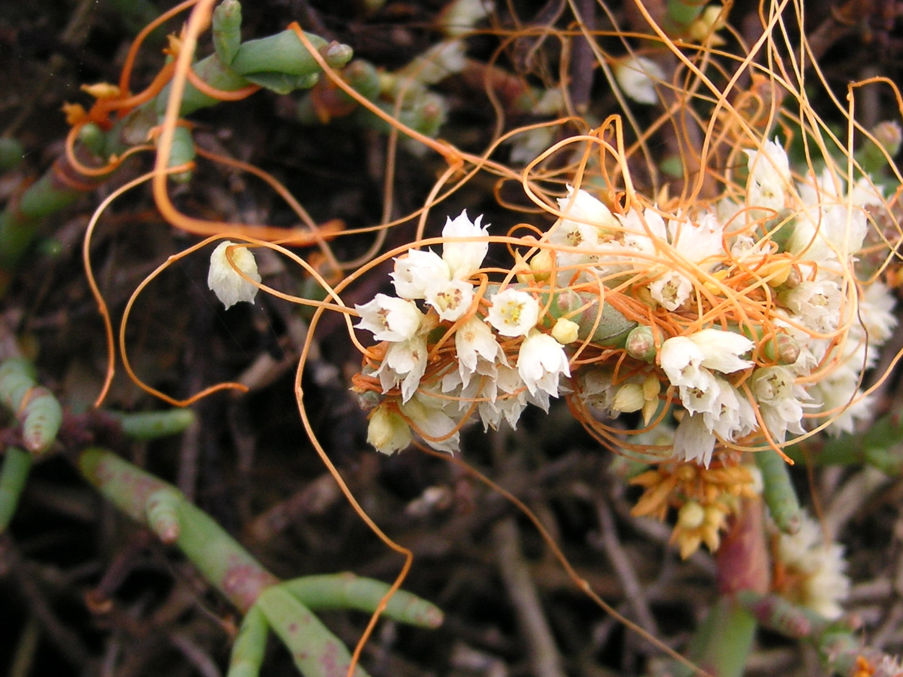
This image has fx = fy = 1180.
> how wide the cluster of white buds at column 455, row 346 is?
Somewhere near 0.016 m.
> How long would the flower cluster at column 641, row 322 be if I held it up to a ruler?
Looks like 0.039 m.
